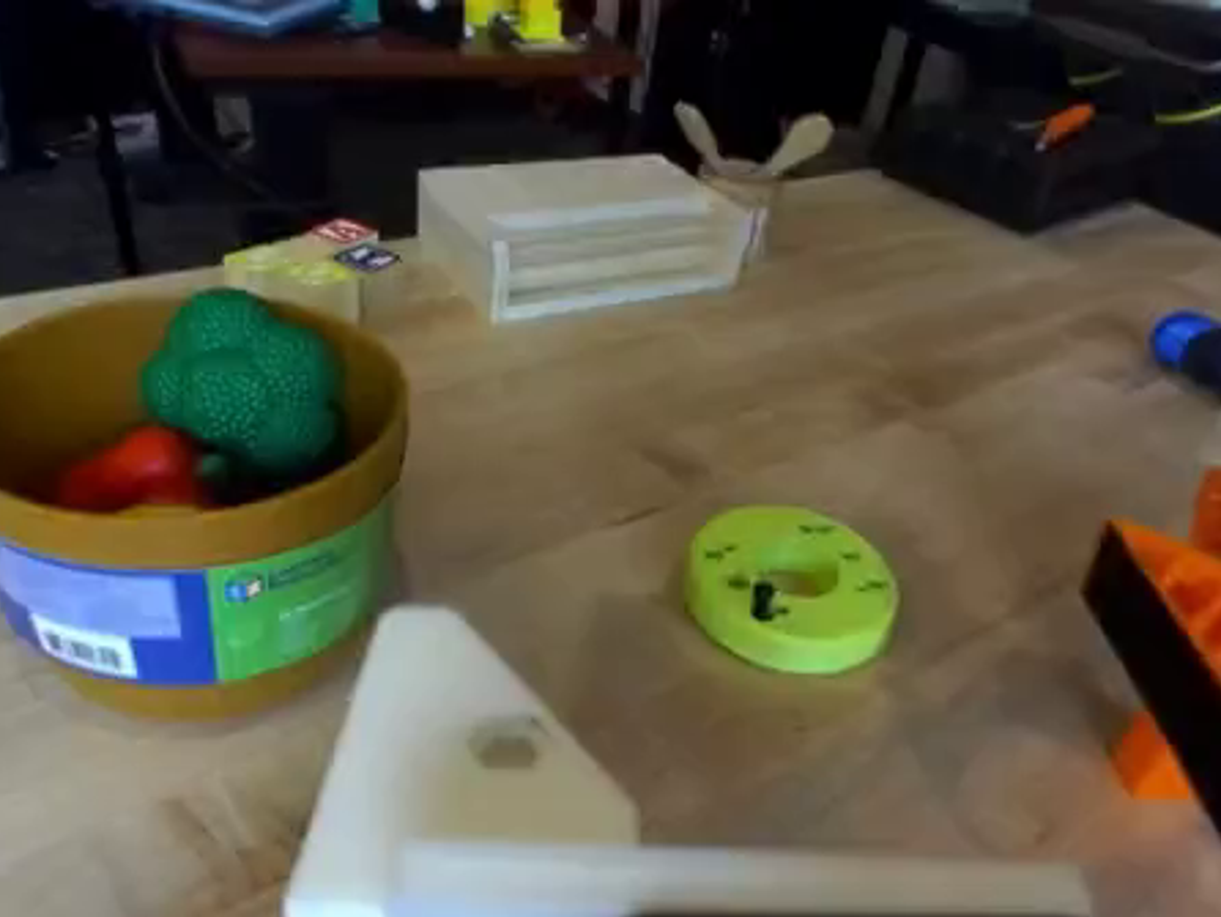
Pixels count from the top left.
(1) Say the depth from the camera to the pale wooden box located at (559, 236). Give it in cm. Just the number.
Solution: 62.8
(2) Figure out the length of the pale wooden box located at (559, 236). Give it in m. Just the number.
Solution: 0.219
